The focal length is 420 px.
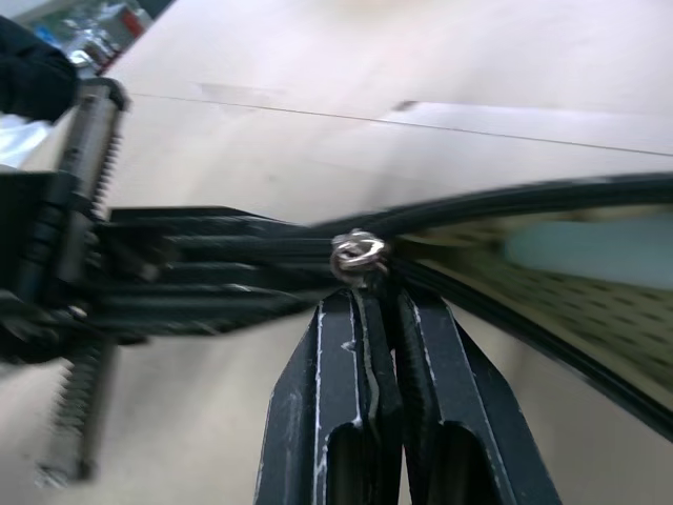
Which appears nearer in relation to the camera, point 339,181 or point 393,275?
point 393,275

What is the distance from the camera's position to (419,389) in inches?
2.47

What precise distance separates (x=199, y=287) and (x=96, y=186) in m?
0.041

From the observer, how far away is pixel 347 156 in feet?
0.795

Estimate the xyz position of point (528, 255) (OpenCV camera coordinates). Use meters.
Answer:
(0.037, 0.000, 0.077)

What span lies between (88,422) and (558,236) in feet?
0.421

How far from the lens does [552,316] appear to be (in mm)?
89

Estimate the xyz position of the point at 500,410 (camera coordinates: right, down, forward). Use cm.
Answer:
(2.4, 2.3, 6.0)

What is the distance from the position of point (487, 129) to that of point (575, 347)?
0.152m

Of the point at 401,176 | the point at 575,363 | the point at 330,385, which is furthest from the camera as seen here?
the point at 401,176

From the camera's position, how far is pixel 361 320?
0.250 feet

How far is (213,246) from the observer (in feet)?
0.355

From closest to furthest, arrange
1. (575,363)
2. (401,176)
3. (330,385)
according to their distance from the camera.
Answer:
(330,385) → (575,363) → (401,176)

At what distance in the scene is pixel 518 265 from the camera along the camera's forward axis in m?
0.079

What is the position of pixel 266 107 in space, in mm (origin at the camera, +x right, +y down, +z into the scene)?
(-47, -106, 302)

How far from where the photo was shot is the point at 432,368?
64mm

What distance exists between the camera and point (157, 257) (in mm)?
115

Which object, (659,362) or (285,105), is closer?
(659,362)

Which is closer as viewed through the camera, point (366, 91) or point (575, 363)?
point (575, 363)

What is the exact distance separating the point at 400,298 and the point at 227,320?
1.81 inches

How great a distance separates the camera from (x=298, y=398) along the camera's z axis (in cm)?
6.1
